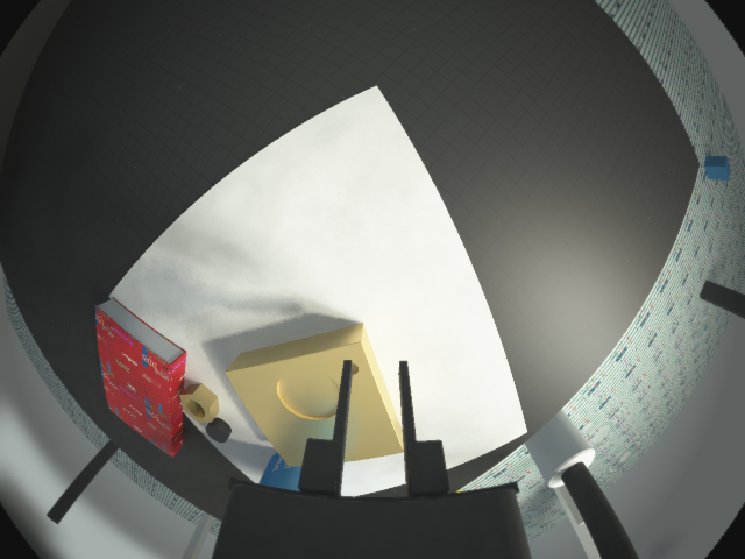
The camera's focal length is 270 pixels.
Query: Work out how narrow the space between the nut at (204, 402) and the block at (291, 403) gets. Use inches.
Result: 2.3 inches.
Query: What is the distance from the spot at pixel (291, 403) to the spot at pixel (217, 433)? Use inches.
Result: 5.3 inches.
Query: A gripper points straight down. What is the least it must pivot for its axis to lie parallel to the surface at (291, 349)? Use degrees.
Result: 0 degrees.
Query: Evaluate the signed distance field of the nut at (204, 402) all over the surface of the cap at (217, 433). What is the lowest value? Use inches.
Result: 0.4 inches.
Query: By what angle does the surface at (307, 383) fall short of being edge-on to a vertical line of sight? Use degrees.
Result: 90 degrees.
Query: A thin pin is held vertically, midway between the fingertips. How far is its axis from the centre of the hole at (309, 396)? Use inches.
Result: 2.8 inches.
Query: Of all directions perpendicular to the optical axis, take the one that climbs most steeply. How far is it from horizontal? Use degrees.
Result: 15 degrees.
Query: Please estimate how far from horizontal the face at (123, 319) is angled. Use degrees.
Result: 89 degrees.
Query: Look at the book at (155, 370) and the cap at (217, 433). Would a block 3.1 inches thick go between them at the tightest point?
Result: No.
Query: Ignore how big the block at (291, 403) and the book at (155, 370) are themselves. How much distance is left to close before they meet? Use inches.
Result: 2.7 inches.
